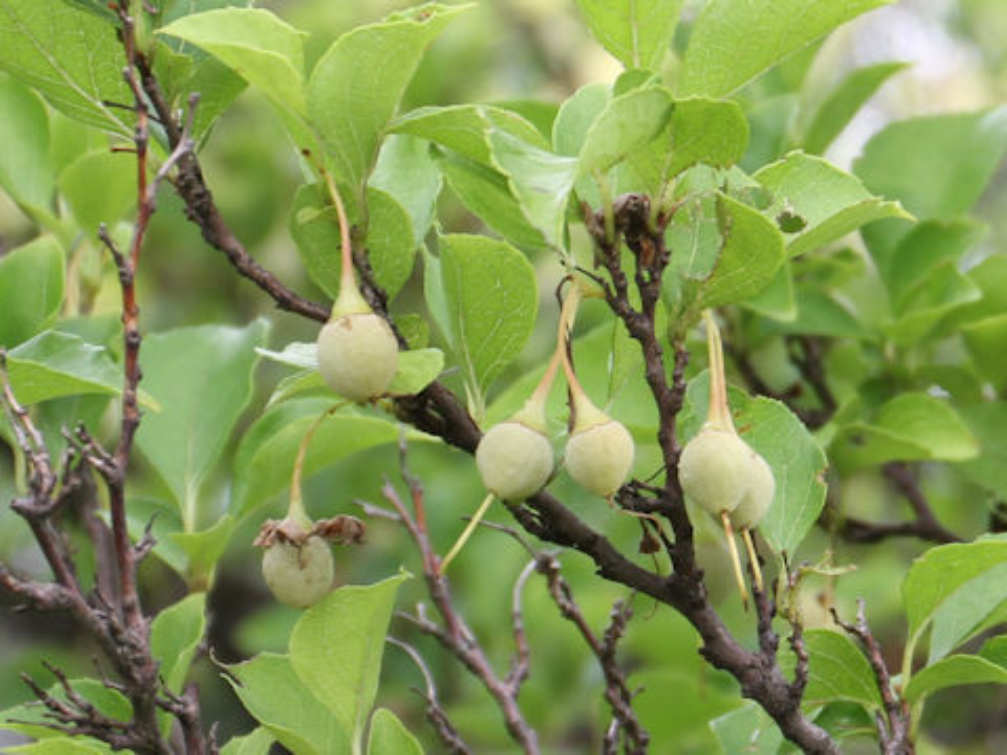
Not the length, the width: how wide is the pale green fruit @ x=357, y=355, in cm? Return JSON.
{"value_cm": 1.2}
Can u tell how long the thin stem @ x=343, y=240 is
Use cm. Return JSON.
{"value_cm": 1.8}
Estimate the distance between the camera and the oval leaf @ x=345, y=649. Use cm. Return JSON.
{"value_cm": 32.0}
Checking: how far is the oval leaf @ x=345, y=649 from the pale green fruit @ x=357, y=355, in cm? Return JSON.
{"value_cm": 5.7}
